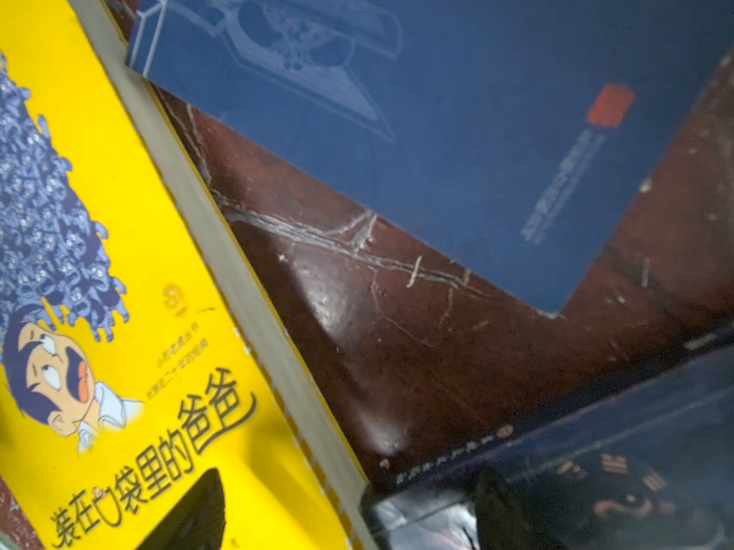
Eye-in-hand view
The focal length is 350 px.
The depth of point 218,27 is 3.7 inches.
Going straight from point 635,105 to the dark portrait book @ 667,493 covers 3.4 inches.
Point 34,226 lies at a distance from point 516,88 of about 5.8 inches.
